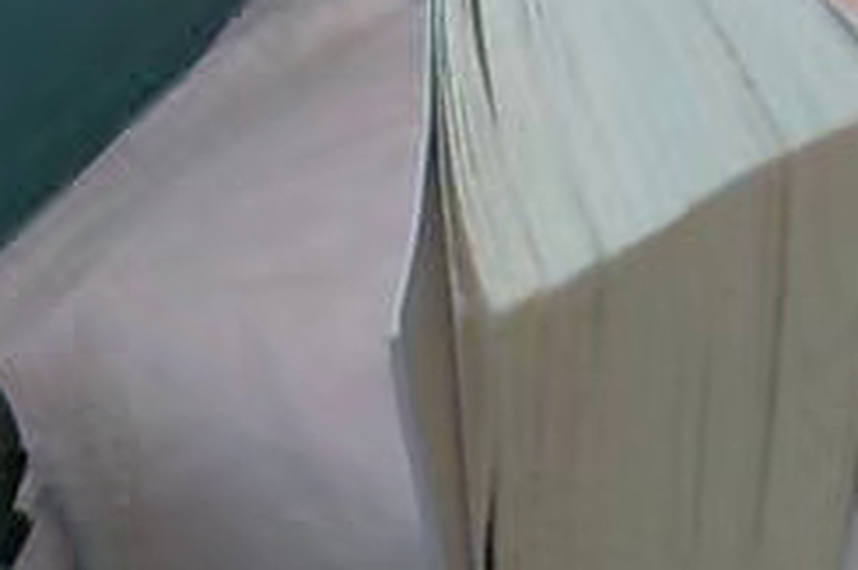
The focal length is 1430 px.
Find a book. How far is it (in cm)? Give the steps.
Pixel: (670, 211)
Endpoints: (426, 500), (852, 524)
Size in pixels = √((852 - 426)² + (524 - 500)²) = 427 px
Real size ≈ 1.8 cm
Depth = focal length · real size / size in pixels = 1430 · 1.8 / 427 = 6.0 cm
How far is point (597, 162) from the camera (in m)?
0.060
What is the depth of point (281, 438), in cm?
31.1
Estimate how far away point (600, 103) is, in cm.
6.4
